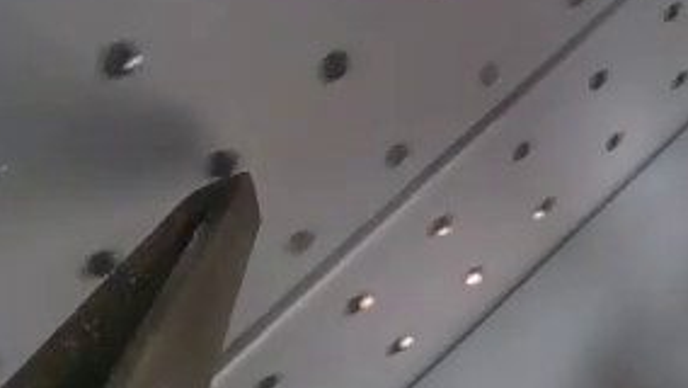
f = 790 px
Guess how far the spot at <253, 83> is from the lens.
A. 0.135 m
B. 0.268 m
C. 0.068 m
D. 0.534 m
A.
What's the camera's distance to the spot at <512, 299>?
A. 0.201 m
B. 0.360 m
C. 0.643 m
A.
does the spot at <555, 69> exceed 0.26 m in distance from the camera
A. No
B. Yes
A.
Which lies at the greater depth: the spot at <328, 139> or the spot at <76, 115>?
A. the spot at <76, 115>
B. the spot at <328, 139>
B.
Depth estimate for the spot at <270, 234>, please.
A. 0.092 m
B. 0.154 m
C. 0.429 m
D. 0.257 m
B.
